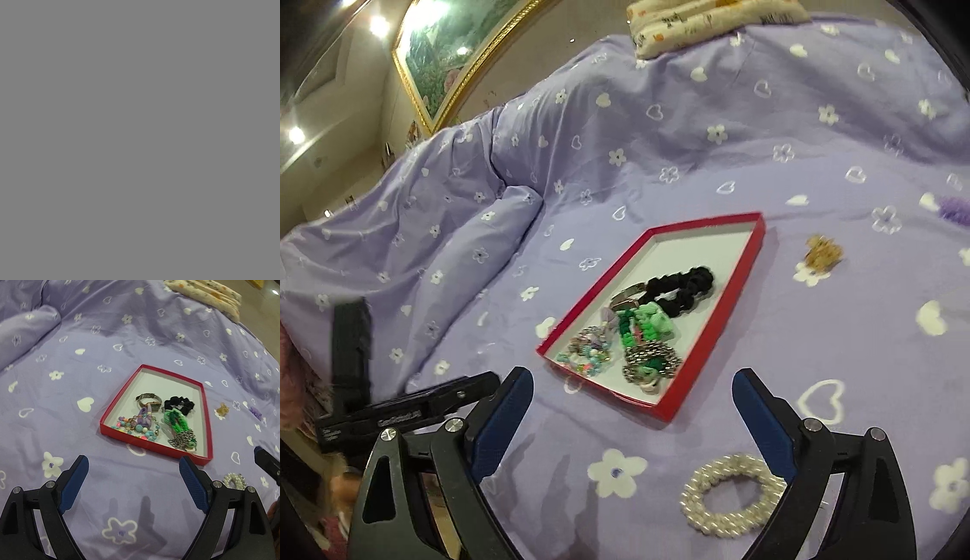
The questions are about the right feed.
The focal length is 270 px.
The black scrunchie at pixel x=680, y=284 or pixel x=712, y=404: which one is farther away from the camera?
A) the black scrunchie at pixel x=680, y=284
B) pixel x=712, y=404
A
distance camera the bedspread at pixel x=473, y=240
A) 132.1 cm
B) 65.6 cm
B
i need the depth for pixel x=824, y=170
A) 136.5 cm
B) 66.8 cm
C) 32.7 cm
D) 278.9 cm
C
